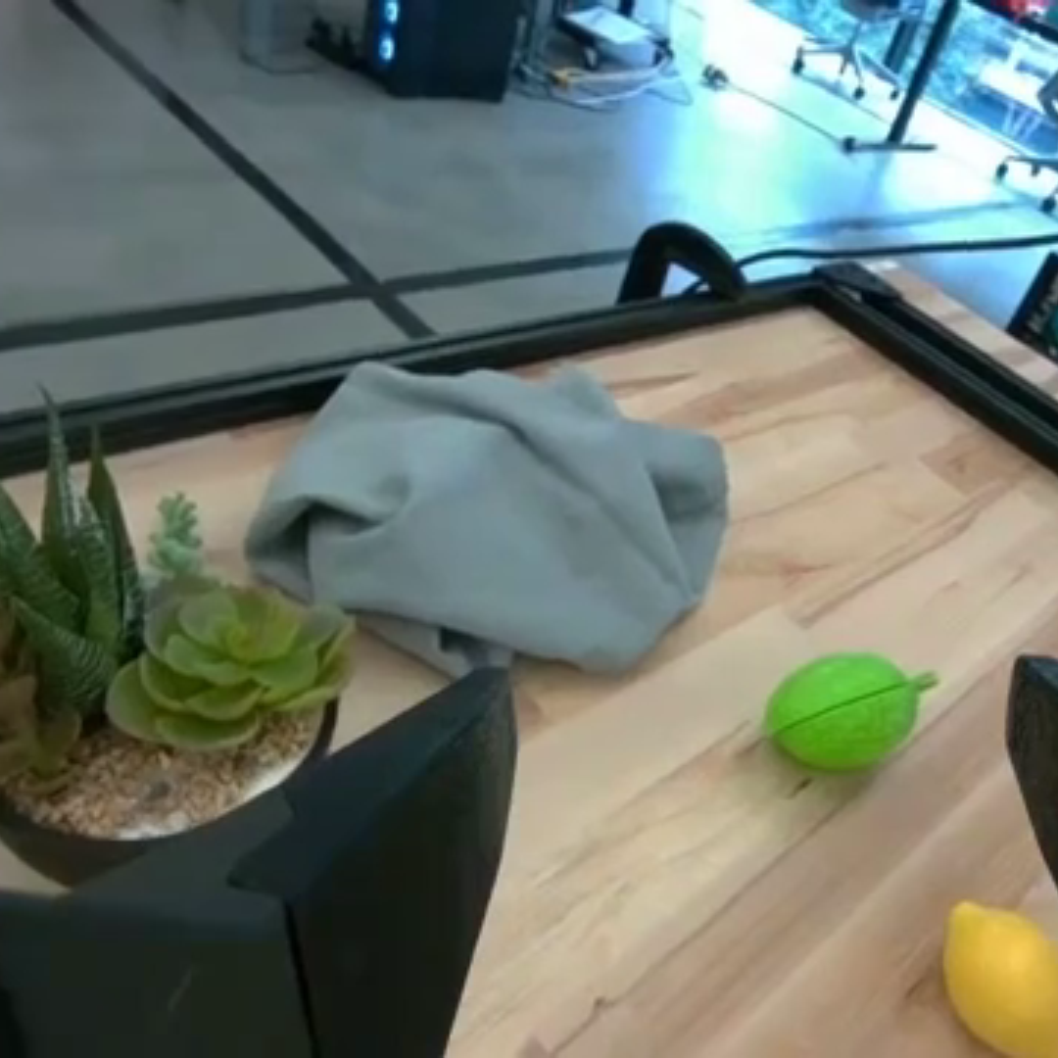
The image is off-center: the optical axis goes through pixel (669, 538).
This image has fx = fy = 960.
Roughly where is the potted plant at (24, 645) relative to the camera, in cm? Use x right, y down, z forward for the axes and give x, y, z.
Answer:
(-16.6, 2.7, 24.2)
